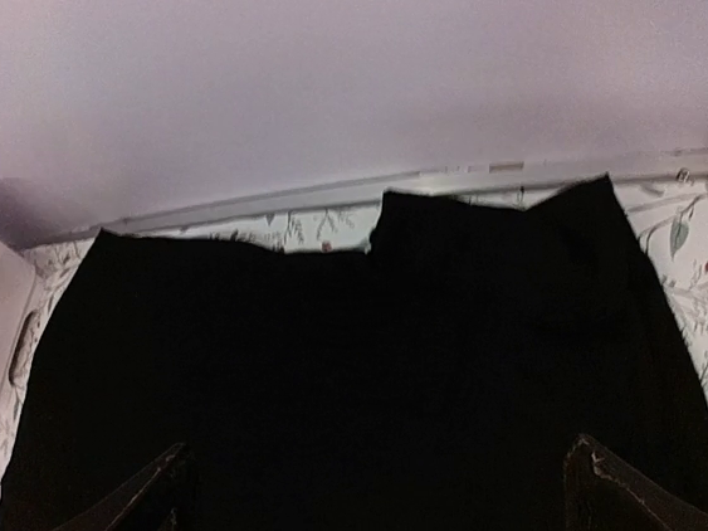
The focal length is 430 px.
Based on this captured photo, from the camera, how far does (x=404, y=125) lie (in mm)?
310

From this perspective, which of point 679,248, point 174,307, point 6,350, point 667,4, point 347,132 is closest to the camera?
point 667,4

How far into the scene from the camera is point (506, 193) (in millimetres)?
317

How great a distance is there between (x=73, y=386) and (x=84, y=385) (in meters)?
0.023

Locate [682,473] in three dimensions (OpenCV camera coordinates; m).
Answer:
(0.195, 0.128, 0.183)

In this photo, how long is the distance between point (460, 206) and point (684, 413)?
0.212 metres

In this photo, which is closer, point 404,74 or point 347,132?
point 404,74

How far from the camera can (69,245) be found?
52.6 cm

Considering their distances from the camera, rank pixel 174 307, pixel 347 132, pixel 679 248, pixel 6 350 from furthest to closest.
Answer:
pixel 6 350
pixel 174 307
pixel 347 132
pixel 679 248

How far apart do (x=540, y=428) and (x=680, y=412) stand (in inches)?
3.65

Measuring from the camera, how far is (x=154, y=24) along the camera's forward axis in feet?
0.780

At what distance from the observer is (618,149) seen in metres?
0.292

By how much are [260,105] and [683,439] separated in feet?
1.218

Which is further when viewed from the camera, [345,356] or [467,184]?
[467,184]

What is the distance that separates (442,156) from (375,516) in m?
0.275

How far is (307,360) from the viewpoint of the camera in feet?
1.030

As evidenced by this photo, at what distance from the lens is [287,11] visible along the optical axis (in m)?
0.228

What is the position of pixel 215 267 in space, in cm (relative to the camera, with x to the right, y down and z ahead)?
(-12.9, 0.2, 38.7)

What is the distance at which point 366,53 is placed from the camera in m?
0.253

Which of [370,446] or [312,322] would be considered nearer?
[370,446]

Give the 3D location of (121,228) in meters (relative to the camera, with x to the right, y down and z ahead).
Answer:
(-0.295, -0.044, 0.487)

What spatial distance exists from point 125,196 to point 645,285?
515 millimetres

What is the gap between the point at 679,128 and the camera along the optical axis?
257mm
